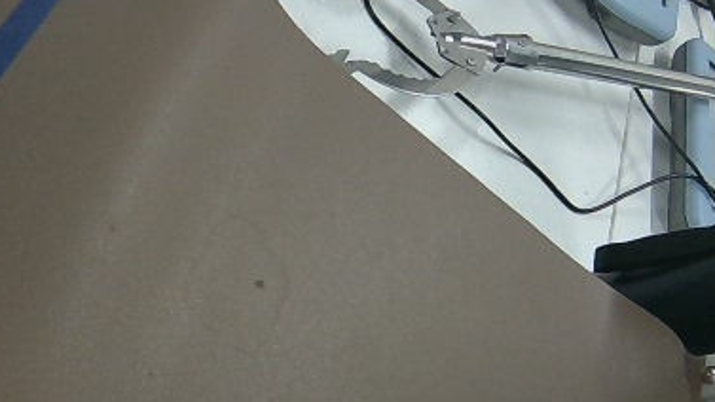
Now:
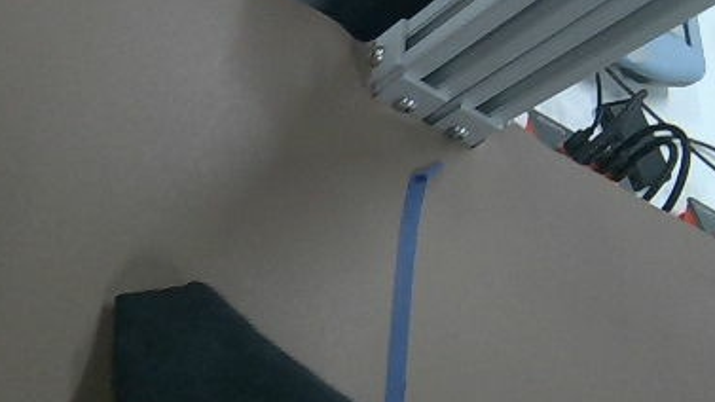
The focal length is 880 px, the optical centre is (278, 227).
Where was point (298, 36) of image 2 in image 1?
[644, 344]
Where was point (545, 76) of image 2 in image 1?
out of view
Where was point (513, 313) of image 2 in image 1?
out of view
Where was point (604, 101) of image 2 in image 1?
out of view
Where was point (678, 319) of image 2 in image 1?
out of view
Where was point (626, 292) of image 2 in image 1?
out of view
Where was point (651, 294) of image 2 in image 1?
out of view
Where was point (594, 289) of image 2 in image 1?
out of view
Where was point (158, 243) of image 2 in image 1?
out of view
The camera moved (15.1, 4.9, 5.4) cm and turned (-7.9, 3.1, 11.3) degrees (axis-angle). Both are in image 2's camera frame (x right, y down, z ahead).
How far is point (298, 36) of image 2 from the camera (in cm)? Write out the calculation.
Same point in image 1: (644, 344)
Lens distortion: small
Corrected for the turn = (644, 344) rotated by (7.9, -3.1, -11.3) degrees = (592, 154)
Disparity in x = 592 - 298 = 294 px
Pixels from centre = 592 - 278 = 314 px
Depth = (focal length * move right - pixels from centre * move ahead) / disparity = (880 * 15.1 - 314 * 5.4) / 294 = (13288 - 1695.6) / 294 = 11592.4 / 294 = 39.4 cm
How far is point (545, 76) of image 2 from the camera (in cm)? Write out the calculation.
Same point in image 1: out of view, so can't triangulate
Estimated depth ≈ 37.5 cm
